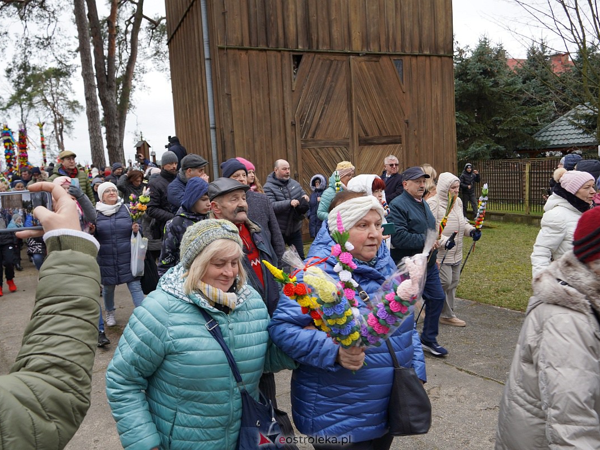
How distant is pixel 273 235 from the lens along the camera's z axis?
4901 millimetres

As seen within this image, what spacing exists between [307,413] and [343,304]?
0.77 metres

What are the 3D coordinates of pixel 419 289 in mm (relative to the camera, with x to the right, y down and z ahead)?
(491, 265, 2100)

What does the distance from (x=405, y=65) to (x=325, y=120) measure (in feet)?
9.29

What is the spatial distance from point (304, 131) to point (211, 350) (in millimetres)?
10544

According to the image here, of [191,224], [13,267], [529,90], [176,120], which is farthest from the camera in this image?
[529,90]

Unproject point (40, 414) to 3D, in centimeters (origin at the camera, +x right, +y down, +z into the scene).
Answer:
(-62, 45, 122)

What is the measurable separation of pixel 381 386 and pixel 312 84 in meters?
10.8

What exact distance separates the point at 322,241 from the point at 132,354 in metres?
1.23

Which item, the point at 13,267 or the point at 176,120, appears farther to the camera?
the point at 176,120

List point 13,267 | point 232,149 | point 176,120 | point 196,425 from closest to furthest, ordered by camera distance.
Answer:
point 196,425
point 13,267
point 232,149
point 176,120

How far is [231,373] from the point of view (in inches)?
91.8

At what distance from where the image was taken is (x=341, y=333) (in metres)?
2.09

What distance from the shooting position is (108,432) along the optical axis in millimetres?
4134

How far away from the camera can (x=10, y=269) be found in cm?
952

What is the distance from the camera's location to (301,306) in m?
2.32

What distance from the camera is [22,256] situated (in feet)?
47.4

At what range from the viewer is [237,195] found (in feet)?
12.5

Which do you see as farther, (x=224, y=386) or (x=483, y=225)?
(x=483, y=225)

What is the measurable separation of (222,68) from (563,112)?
54.5 ft

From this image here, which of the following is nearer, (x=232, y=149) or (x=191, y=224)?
(x=191, y=224)

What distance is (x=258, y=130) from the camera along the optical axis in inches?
466

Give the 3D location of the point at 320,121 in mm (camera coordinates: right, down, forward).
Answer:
(514, -2546, 12605)
